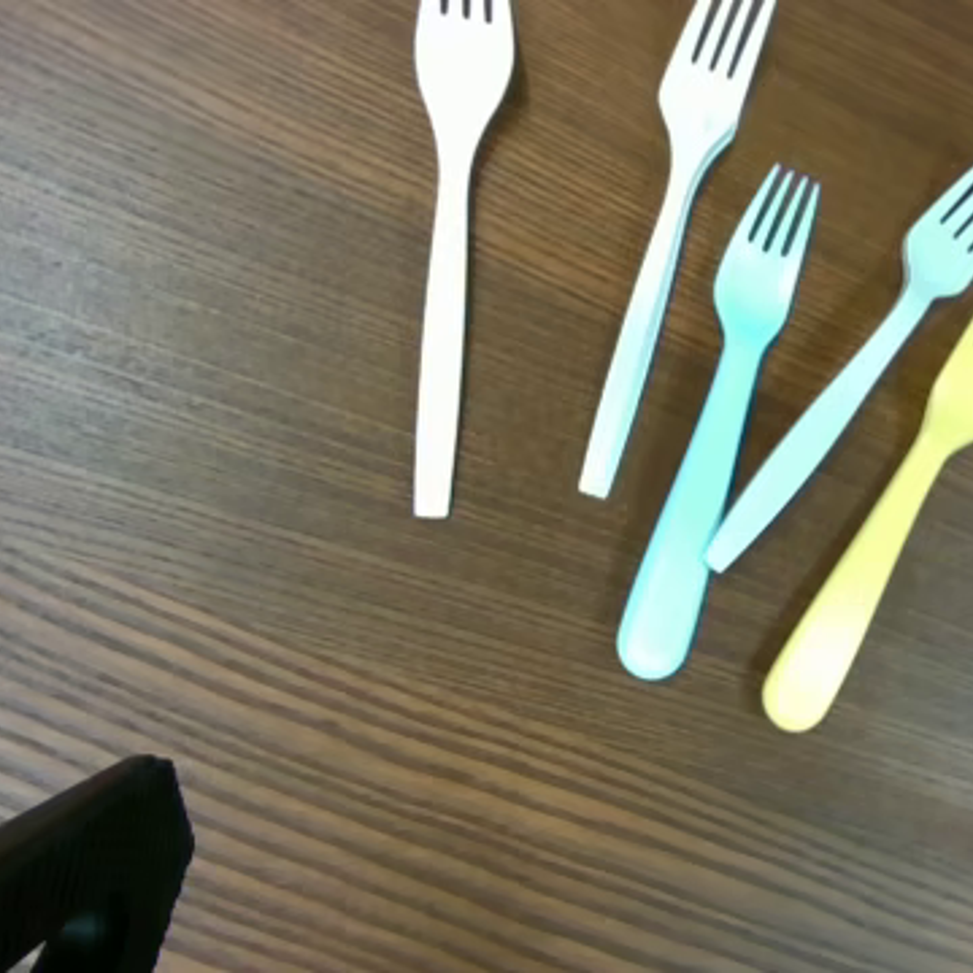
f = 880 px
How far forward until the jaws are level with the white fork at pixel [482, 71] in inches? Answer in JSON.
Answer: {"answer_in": 8.0}
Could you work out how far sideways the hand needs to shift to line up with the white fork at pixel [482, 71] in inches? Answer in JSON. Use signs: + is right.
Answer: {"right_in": -1.4}
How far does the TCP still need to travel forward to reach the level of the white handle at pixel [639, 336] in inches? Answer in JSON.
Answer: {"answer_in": 7.3}
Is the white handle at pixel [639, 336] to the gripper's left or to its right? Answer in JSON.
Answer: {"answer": "right"}
